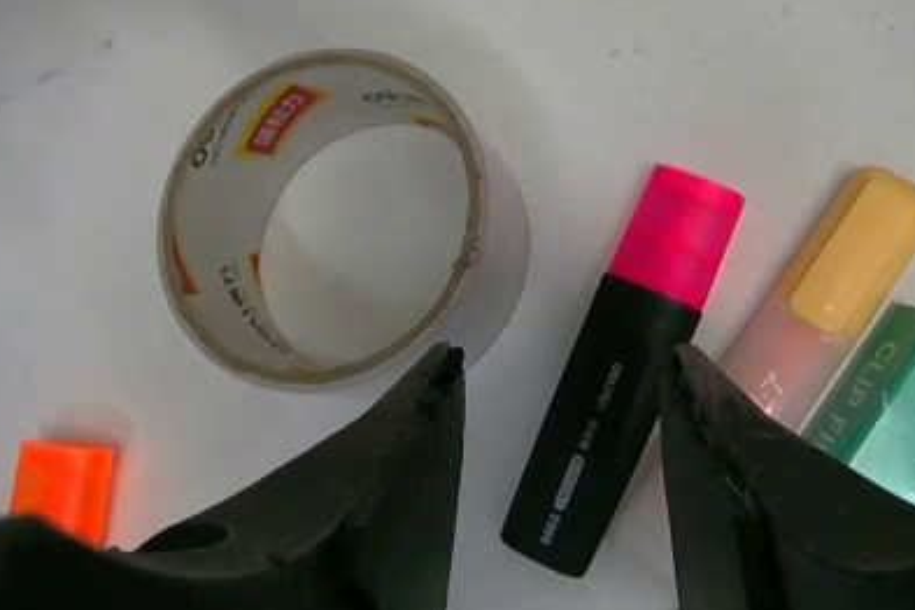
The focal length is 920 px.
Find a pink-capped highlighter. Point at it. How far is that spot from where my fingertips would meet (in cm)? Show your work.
Where the fingertips would meet: pixel (557, 367), depth: about 14.9 cm
Pink-capped highlighter: pixel (676, 229), depth: about 23.2 cm
Ahead = object depth - fingertip depth = 23.2 - 14.9 = 8.3 cm
Right of the fingertips: about 2.9 cm
Down from the fingertips: about -2.2 cm
Distance = sqrt(ahead^2 + right^2 + down^2) = sqrt(8.3^2 + 2.9^2 + (-2.2)^2) = 9.1 cm
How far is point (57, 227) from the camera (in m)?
0.279
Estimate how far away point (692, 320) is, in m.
0.231
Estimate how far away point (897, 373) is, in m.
0.214
